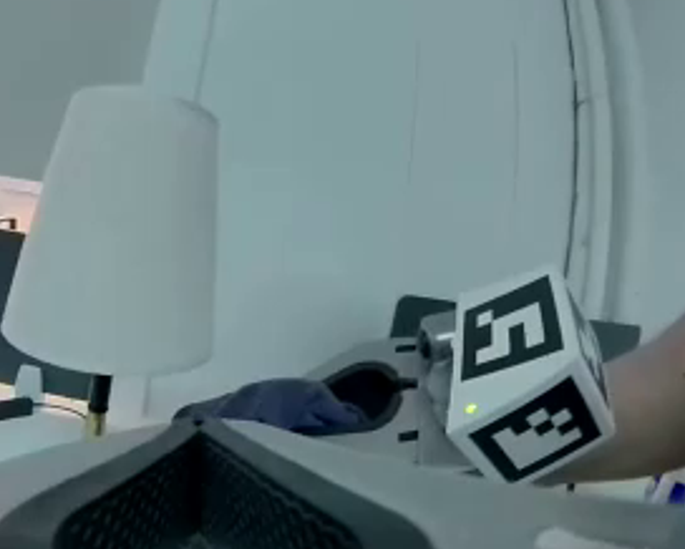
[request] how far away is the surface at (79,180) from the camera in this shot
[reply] 18.0 centimetres.
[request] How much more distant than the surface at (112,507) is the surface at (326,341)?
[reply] 67.5 centimetres.
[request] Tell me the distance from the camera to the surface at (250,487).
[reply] 8.2 centimetres.
